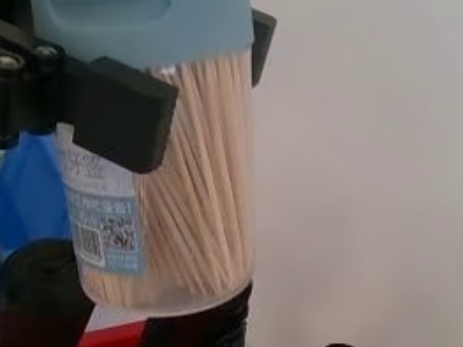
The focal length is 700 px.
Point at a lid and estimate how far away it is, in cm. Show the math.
Location: (145, 9)
Edges: (34, 18), (249, 3)
Size in pixels = sqrt((249 - 34)^2 + (18 - 3)^2) = 216 px
True size ≈ 4.6 cm
Distance from the camera = focal length * true size / size in pixels = 700 * 4.6 / 216 = 14.9 cm
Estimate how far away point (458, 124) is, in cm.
37.8
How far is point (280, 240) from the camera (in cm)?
49.1
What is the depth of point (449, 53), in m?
0.38
